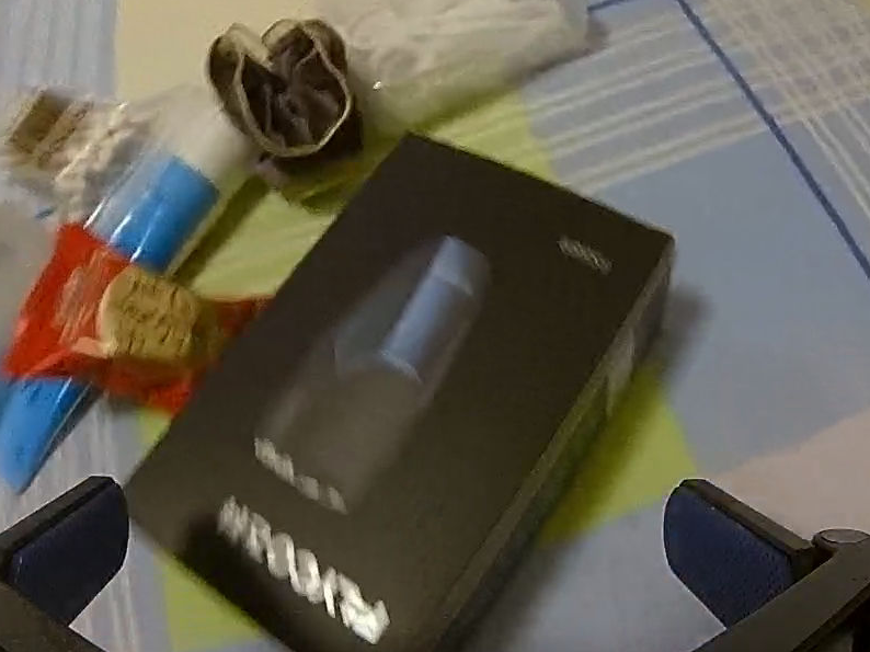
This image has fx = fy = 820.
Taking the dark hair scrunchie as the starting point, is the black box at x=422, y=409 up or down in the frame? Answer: down
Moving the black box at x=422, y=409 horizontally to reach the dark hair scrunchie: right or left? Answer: left
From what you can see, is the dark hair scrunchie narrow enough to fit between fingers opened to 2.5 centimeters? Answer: No.
